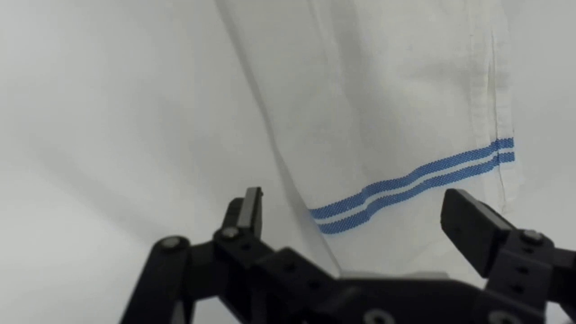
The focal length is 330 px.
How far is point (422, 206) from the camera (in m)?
0.312
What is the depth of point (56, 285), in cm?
29.7
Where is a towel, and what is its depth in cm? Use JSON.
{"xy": [405, 90], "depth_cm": 28.0}
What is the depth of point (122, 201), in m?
0.281
